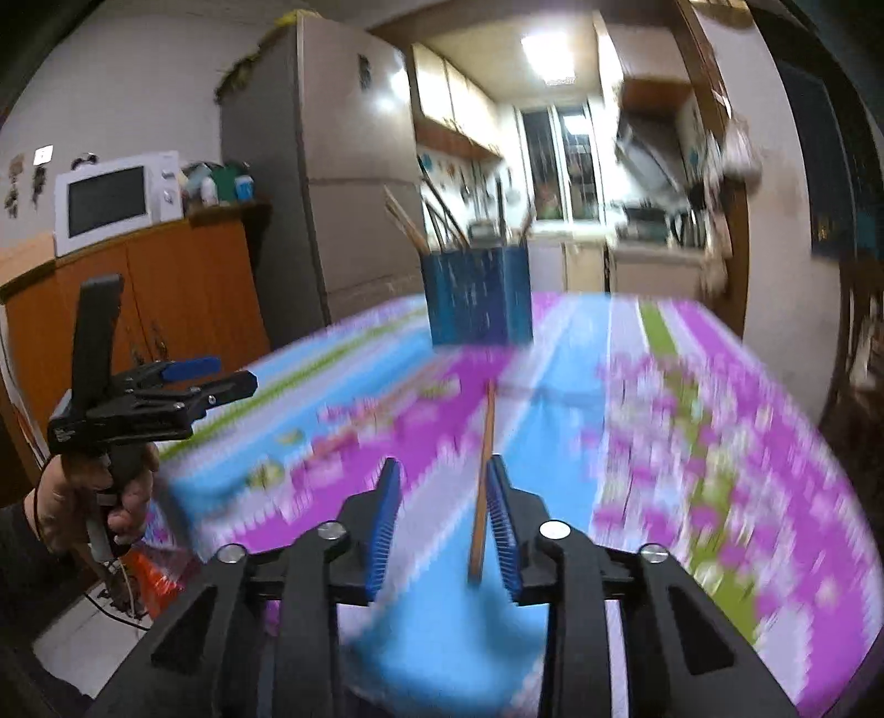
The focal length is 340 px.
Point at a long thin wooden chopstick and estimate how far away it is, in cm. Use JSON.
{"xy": [477, 549], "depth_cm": 15.9}
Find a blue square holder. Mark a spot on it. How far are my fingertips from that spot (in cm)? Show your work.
Where the fingertips would meet: pixel (443, 471), depth ≈ 12.9 cm
Blue square holder: pixel (477, 292), depth ≈ 42.4 cm
Forward = object depth - fingertip depth = 42.4 - 12.9 = 29.5 cm
Right of the fingertips ≈ 4.6 cm
Down from the fingertips ≈ -14.4 cm
Straight-line distance = √(forward² + right² + down²) = √(29.5² + 4.6² + (-14.4)²) = 33.1 cm
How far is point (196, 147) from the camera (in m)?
0.867
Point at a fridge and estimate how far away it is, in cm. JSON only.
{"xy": [317, 118], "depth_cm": 74.0}
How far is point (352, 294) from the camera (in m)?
0.993
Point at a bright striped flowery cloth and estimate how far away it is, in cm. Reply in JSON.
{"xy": [646, 427], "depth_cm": 23.1}
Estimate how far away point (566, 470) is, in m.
0.208
